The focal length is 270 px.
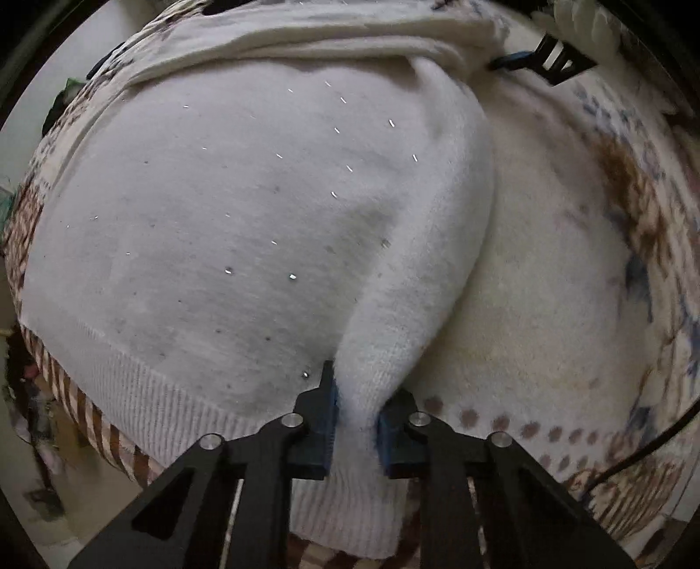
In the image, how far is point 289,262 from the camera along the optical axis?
0.12m

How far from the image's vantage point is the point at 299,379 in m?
0.12

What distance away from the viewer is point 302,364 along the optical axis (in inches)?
4.91

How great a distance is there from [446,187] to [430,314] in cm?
6.2

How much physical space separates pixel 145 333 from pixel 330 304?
11.1cm

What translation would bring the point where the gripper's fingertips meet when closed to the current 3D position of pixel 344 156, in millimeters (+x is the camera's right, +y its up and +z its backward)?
(-5, 114, -5)

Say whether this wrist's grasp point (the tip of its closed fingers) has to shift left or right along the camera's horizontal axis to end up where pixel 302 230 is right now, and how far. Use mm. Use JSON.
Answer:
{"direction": "left", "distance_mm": 25}

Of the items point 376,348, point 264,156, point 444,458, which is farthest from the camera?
point 264,156

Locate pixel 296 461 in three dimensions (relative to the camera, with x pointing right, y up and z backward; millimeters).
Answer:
(-16, -46, -64)

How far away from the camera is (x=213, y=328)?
0.12 m

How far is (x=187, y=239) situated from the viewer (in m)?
0.13

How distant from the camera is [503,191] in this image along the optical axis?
139 mm

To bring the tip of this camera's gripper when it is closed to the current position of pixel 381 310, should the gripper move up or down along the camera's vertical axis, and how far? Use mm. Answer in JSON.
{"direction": "up", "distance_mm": 29}

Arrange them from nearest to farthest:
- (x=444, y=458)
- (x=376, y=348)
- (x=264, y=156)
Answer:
(x=444, y=458)
(x=376, y=348)
(x=264, y=156)

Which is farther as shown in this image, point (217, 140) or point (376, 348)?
point (217, 140)

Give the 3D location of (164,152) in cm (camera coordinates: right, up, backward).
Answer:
(-13.8, 10.6, -13.8)

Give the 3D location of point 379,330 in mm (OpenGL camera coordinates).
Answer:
(10, -13, -107)

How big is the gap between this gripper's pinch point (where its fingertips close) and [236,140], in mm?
154

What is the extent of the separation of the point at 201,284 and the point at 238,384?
0.178 feet

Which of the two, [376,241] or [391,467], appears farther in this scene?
[376,241]

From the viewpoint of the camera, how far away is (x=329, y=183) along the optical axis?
0.13 meters

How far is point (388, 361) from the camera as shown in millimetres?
100

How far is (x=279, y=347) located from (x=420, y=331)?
0.213ft

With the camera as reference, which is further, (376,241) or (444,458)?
(376,241)

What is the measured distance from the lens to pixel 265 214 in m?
0.13

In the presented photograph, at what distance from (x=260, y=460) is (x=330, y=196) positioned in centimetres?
11.8

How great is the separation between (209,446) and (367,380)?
2.40 inches
